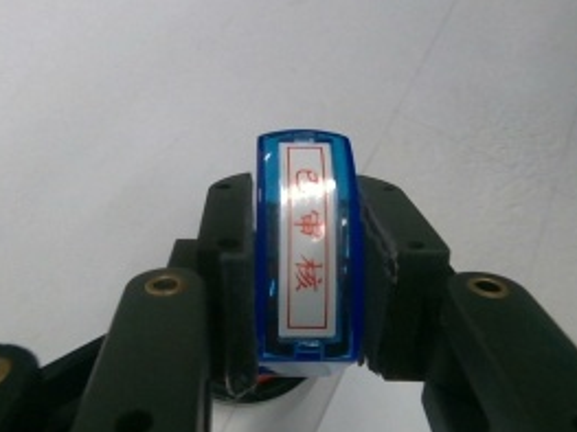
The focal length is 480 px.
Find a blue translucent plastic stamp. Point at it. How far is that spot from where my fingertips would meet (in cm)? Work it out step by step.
Where the fingertips would meet: at (288, 240), depth ≈ 10.8 cm
Blue translucent plastic stamp: at (308, 220), depth ≈ 10.1 cm
Forward = object depth - fingertip depth = 10.1 - 10.8 = -0.7 cm
Right of the fingertips ≈ 0.4 cm
Down from the fingertips ≈ -0.4 cm
Total distance = √(forward² + right² + down²) = √((-0.7)² + 0.4² + (-0.4)²) = 0.9 cm
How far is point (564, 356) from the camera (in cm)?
6.3
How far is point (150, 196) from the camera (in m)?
0.216
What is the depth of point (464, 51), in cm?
28.4
